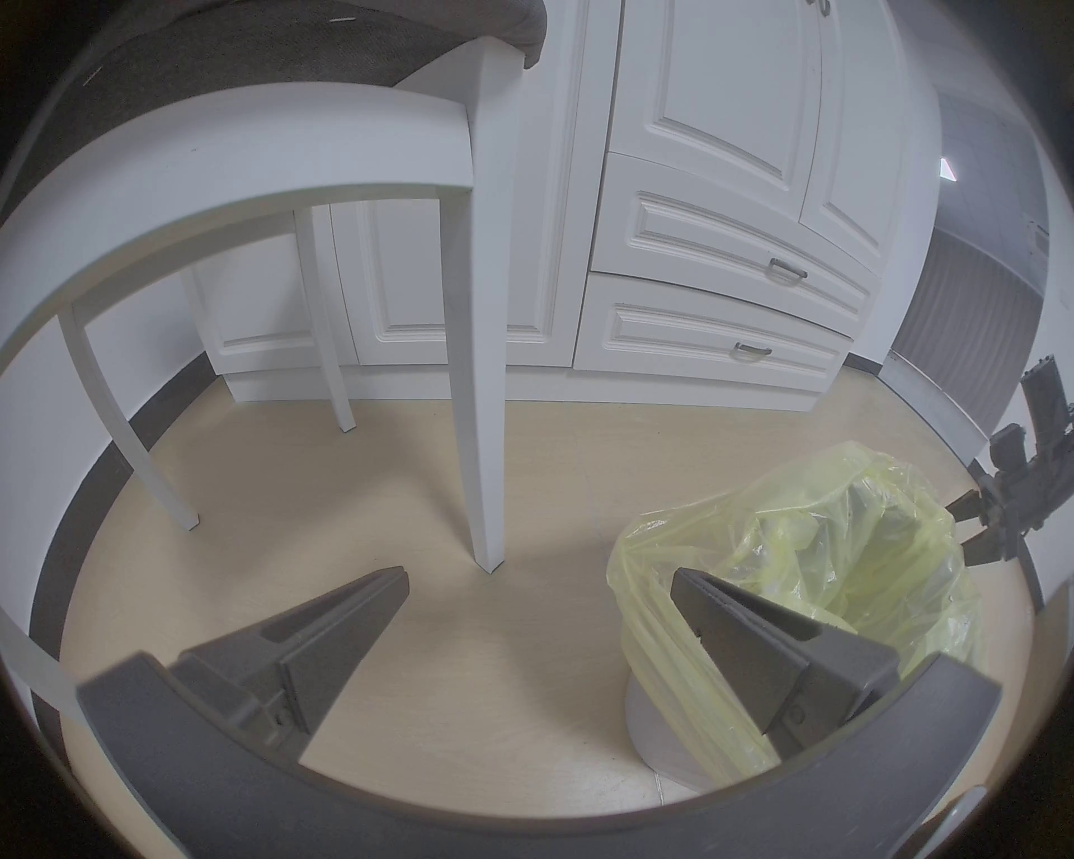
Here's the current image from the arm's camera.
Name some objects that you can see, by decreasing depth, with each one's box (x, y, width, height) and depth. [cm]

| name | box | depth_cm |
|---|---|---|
| white cabinet | [575, 273, 276, 134] | 48.8 |
| white cabinet | [332, 0, 287, 366] | 37.0 |

